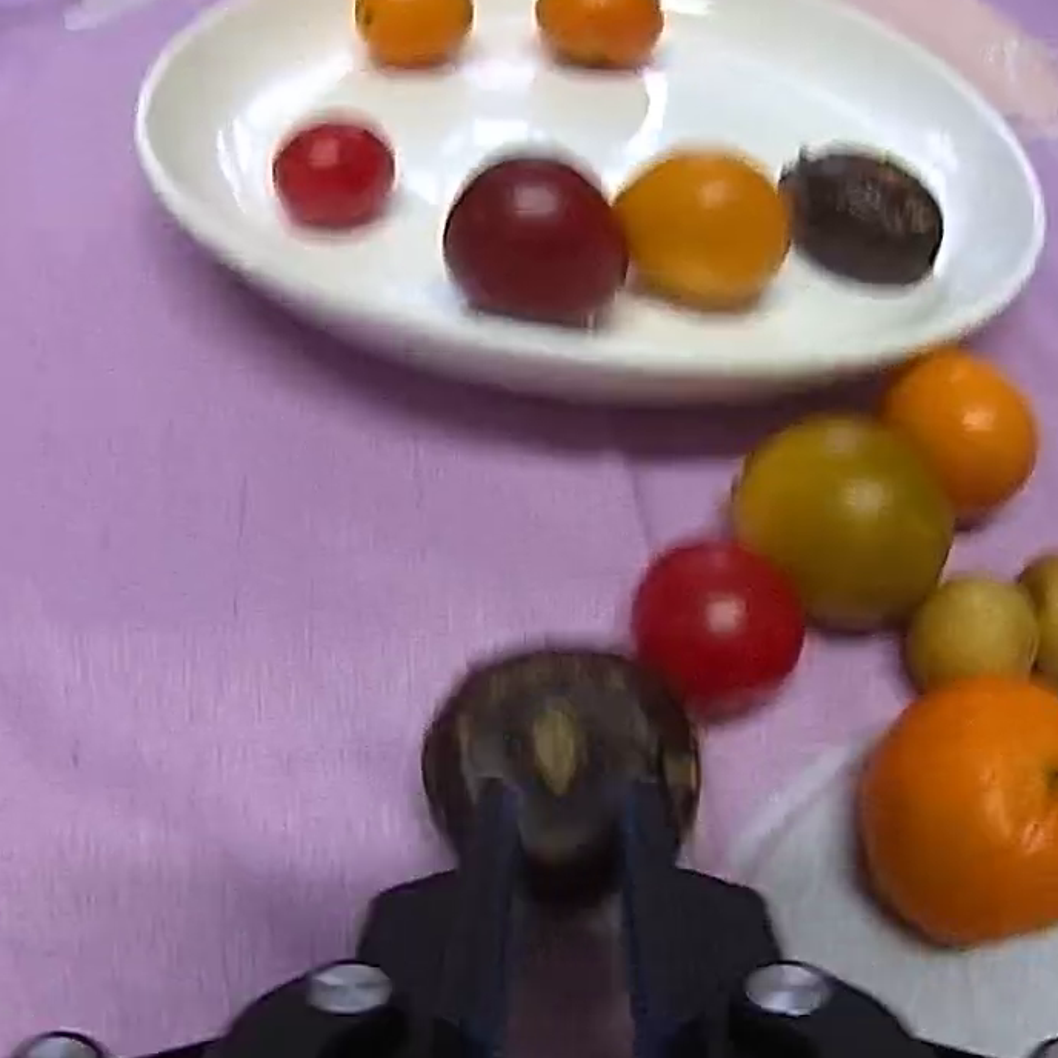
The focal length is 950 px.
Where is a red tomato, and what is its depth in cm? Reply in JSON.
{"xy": [717, 623], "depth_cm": 15.0}
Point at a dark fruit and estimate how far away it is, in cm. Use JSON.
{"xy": [529, 242], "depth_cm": 18.1}
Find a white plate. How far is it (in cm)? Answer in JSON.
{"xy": [760, 68], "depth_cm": 30.0}
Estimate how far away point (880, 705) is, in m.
0.171
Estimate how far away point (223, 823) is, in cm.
14.5
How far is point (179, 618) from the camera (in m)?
0.165
